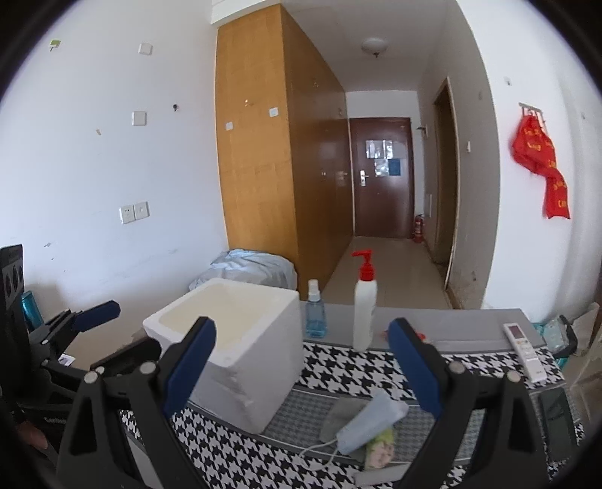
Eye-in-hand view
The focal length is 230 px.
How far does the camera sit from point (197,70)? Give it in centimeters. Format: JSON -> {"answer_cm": 110.7}
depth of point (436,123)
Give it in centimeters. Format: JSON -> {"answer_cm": 195.4}
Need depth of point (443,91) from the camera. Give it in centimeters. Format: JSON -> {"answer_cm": 144.6}
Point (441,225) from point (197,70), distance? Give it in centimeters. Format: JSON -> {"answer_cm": 285.7}
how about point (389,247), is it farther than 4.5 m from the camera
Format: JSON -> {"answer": false}
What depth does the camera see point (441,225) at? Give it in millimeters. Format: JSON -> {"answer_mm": 2352}
